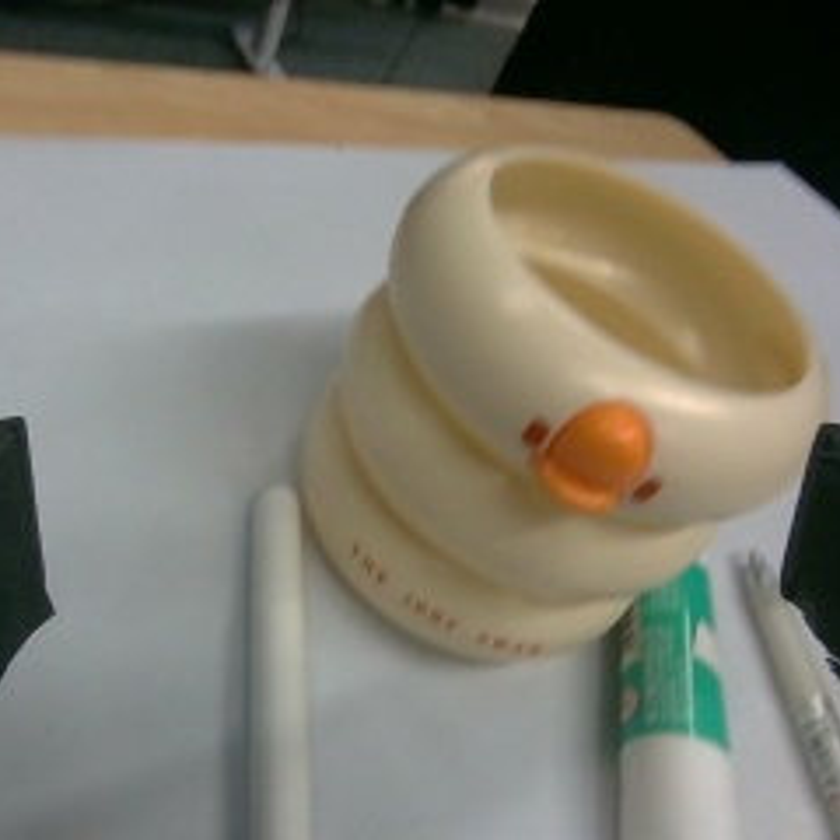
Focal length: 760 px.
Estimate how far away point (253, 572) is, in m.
0.189
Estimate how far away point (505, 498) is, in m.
0.153
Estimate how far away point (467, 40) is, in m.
2.369
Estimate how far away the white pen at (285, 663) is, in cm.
17.6
